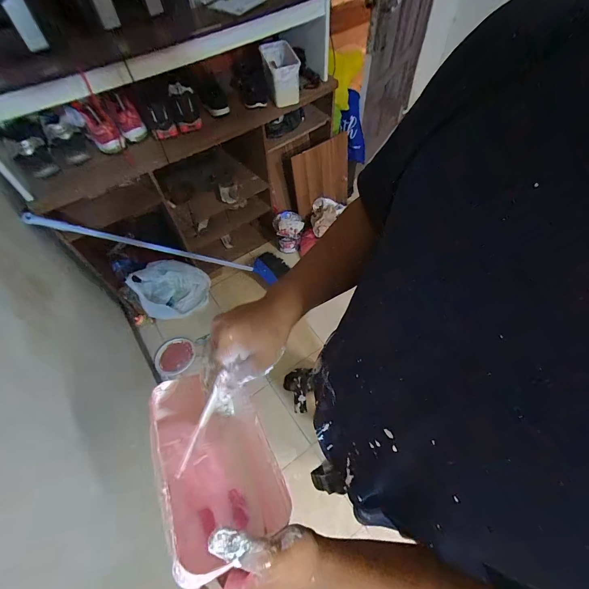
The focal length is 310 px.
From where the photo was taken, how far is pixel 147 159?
3.606ft

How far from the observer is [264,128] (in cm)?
122.8

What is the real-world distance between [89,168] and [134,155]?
147 millimetres

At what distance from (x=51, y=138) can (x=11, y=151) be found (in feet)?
0.445

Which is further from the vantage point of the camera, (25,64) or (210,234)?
(210,234)

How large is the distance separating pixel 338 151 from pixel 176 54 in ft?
2.953

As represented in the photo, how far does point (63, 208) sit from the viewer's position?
3.463 feet

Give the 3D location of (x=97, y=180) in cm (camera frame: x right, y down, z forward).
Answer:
(-68.1, -39.5, 107.2)

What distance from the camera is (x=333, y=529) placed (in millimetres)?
995

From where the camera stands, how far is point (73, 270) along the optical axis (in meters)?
1.181

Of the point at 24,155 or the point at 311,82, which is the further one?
the point at 311,82

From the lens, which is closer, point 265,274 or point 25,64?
point 25,64

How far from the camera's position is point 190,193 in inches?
50.41

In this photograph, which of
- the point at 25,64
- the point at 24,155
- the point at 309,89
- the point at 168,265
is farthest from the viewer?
the point at 168,265

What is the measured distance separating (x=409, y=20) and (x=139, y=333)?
2.214 meters

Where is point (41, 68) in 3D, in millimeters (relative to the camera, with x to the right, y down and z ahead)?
(-706, -633, 867)

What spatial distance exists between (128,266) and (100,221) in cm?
35.7

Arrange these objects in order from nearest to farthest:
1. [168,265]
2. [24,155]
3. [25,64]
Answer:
[25,64]
[24,155]
[168,265]

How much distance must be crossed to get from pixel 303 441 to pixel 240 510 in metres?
0.859

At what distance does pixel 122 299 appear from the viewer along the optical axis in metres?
1.365

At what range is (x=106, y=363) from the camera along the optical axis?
1.325 m

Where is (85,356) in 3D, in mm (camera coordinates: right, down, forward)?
(-853, 251, 1264)

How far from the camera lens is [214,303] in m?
1.548
